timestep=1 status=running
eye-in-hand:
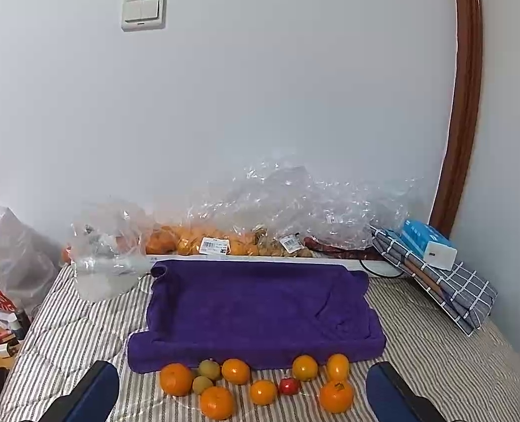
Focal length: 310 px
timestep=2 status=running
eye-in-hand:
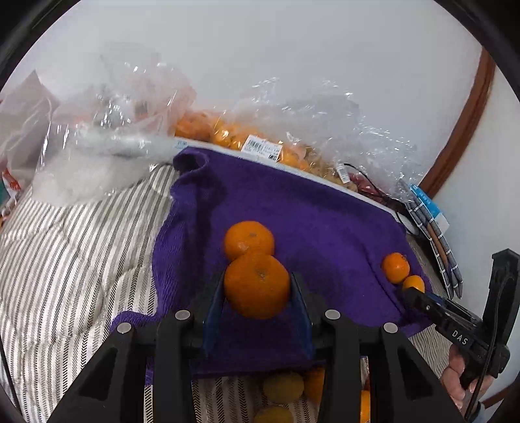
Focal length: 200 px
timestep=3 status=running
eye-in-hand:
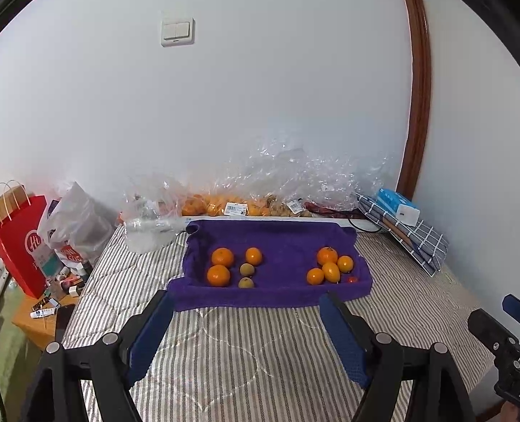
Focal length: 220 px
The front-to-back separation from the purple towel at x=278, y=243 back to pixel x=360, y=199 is 8.5 cm.
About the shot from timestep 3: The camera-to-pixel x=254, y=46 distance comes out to 48.5 cm.
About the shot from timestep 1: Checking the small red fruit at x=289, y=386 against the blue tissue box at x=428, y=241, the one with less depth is the small red fruit.
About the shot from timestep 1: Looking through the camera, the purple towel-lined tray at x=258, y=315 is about 46.0 cm away.
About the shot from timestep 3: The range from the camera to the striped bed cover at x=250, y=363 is 24.6 cm.
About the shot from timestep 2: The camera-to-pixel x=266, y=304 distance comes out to 10.1 cm.
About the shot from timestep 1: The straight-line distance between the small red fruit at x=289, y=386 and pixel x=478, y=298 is 49.1 cm.
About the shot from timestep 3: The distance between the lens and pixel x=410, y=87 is 58.2 cm.
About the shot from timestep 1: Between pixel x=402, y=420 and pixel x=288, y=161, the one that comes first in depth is pixel x=402, y=420.
